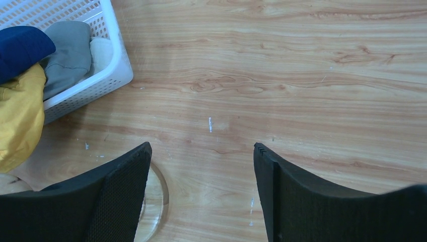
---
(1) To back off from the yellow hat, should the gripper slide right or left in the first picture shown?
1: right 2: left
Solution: 1: right
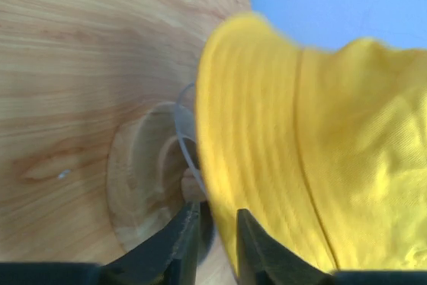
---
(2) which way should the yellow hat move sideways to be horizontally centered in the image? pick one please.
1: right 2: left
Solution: 2: left
